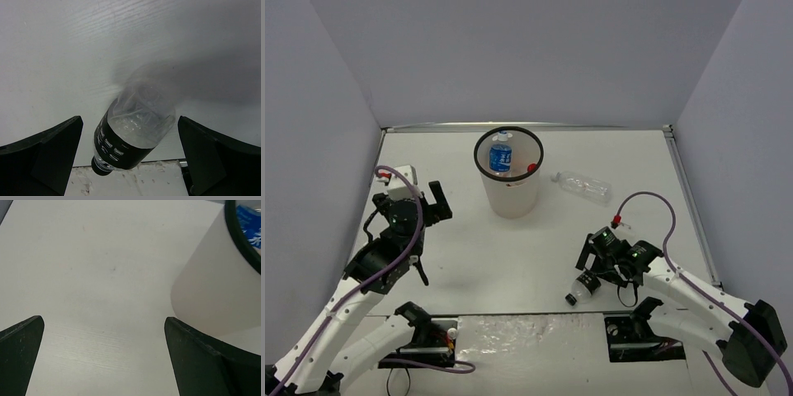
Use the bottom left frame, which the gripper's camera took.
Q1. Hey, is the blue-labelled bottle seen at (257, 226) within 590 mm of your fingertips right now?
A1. Yes.

